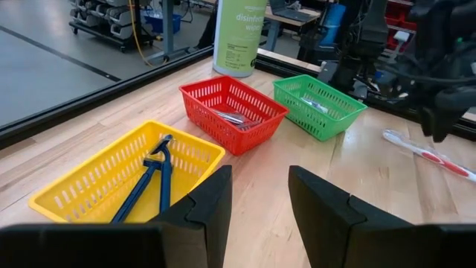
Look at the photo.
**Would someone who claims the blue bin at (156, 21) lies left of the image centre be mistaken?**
no

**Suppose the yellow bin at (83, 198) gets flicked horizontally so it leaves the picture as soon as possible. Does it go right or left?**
left

